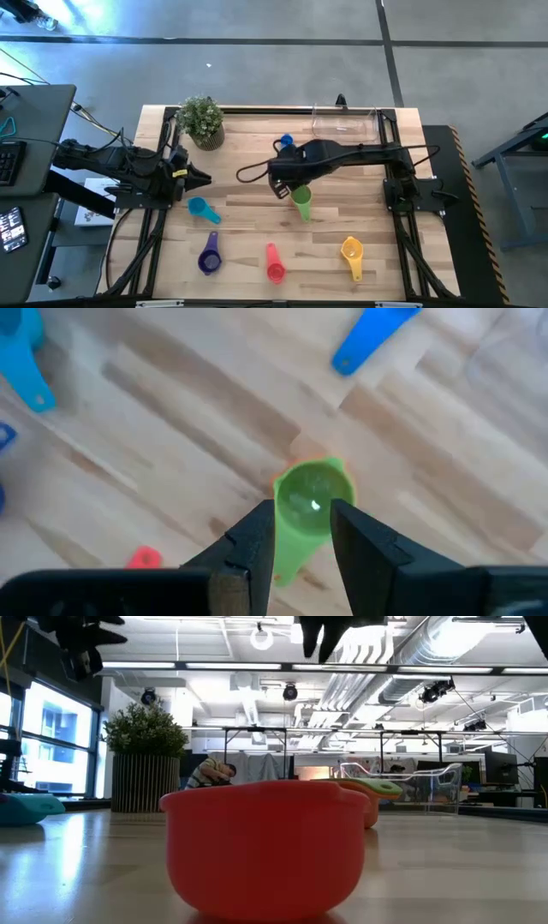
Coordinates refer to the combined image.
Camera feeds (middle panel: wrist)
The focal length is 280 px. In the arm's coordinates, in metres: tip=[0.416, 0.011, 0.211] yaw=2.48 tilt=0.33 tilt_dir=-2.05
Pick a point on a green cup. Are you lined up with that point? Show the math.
Green cup: at (312, 493)
Going straight down, the gripper lands at: (300, 474)
Gap right in the image ≈ 0.014 m
Gap up in the image ≈ -0.020 m
Image right, in the arm's axes = (cos(yaw), sin(yaw)) = (cos(2.48), sin(2.48)) = (-0.789, 0.614)
Image up, in the arm's axes = (-sin(yaw), cos(yaw)) = (-0.614, -0.789)
Move = gap right × image right + gap up × image up = 0.014 × (-0.789, 0.614) + (-0.020) × (-0.614, -0.789) = (0.001, 0.024) m
Target = tip + move = (0.416, 0.011) + (0.001, 0.024) = (0.417, 0.035) m
Length of the move = √(0.001² + 0.024²) = 0.024 m
Lined up (within 0.02 m)? 0.024 ≥ 0.02, so no
